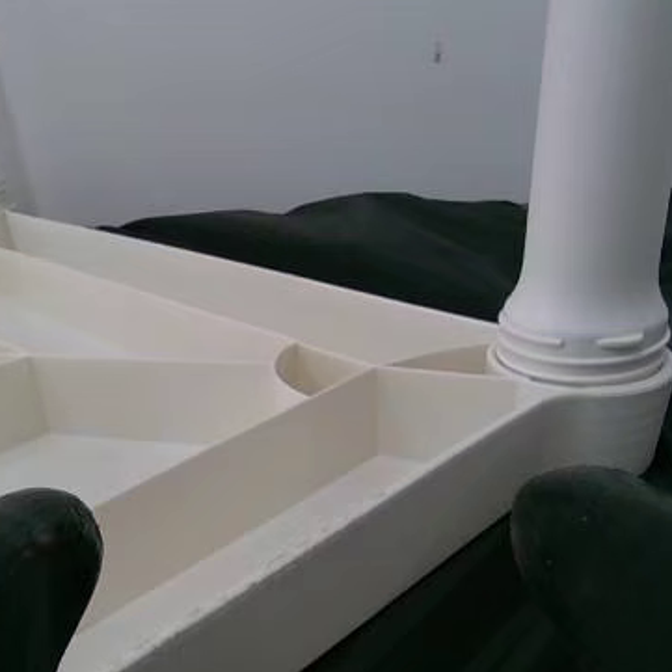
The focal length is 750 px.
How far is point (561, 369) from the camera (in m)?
0.20
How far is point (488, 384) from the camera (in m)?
0.21
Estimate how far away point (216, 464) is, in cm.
19.1
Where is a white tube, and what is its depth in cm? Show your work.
Position in the image: (585, 311)
Opposite edges: (532, 180), (668, 193)
Size in the image = √((668 - 532)² + (193 - 180)²) = 137 px
Actual size ≈ 3.3 cm
Distance = focal length · actual size / size in the image = 750 · 3.3 / 137 = 18.1 cm
